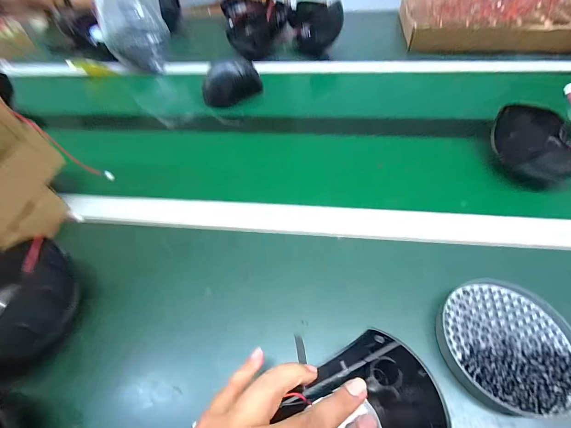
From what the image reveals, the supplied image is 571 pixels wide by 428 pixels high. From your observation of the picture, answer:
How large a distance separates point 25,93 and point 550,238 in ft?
3.256

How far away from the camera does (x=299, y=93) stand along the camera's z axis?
779 millimetres

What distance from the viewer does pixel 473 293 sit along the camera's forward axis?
0.944 ft

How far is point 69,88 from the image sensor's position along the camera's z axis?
2.277 ft

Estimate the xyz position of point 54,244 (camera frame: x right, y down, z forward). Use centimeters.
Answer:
(-23.9, 3.1, 28.6)

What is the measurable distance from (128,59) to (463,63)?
0.789 m

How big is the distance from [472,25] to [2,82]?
3.290 feet

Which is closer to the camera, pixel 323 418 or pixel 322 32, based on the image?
pixel 323 418

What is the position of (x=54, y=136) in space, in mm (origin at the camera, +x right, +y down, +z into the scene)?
(-337, -113, 402)

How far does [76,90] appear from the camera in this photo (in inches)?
27.99

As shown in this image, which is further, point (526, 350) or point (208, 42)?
point (208, 42)

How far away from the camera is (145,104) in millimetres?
776

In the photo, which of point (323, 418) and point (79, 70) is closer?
point (323, 418)

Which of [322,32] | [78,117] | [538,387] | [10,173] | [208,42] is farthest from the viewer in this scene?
[208,42]

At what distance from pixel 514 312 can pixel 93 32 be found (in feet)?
3.255

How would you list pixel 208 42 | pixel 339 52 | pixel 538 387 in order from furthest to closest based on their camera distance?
pixel 339 52 → pixel 208 42 → pixel 538 387

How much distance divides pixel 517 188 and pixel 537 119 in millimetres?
100

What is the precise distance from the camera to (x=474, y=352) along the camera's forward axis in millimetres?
253

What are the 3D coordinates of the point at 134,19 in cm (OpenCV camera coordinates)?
(-35.9, -46.4, 66.0)

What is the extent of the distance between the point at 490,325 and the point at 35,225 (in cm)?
52.4

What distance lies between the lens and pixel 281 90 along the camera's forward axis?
29.78 inches

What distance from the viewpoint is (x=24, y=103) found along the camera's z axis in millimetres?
613

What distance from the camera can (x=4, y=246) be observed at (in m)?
0.309
